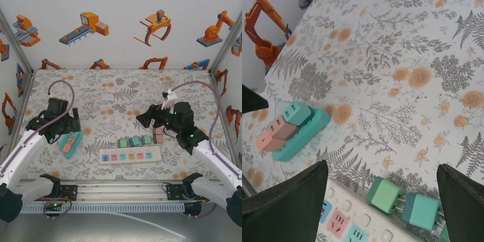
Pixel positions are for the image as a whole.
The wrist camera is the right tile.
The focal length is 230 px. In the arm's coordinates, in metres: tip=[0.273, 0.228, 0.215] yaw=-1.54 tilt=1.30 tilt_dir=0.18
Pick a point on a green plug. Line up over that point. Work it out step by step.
Green plug: at (384, 195)
Going straight down, the gripper lands at: (454, 203)
Offset right in the image ≈ -0.094 m
Offset up in the image ≈ 0.013 m
Image right, in the arm's axes = (cos(yaw), sin(yaw)) = (cos(-1.54), sin(-1.54)) = (0.031, -1.000)
Image up, in the arm's axes = (-sin(yaw), cos(yaw)) = (1.000, 0.031)
Move = offset right × image right + offset up × image up = -0.094 × (0.031, -1.000) + 0.013 × (1.000, 0.031) = (0.010, 0.094) m
New position = tip + move = (0.273, 0.228) + (0.010, 0.094) = (0.283, 0.322) m
Distance to move = √(0.010² + 0.094²) = 0.095 m
Lined up before the move (within 0.02 m)? 0.095 ≥ 0.02, so no
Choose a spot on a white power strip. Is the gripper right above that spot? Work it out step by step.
White power strip: at (363, 235)
Going straight down, the gripper lands at: (454, 203)
Offset right in the image ≈ -0.128 m
Offset up in the image ≈ -0.041 m
Image right, in the arm's axes = (cos(yaw), sin(yaw)) = (cos(-1.54), sin(-1.54)) = (0.031, -1.000)
Image up, in the arm's axes = (-sin(yaw), cos(yaw)) = (1.000, 0.031)
Move = offset right × image right + offset up × image up = -0.128 × (0.031, -1.000) + (-0.041) × (1.000, 0.031) = (-0.045, 0.127) m
New position = tip + move = (0.273, 0.228) + (-0.045, 0.127) = (0.228, 0.355) m
Distance to move = √((-0.045)² + 0.127²) = 0.135 m
Lined up (within 0.02 m)? 0.135 ≥ 0.02, so no
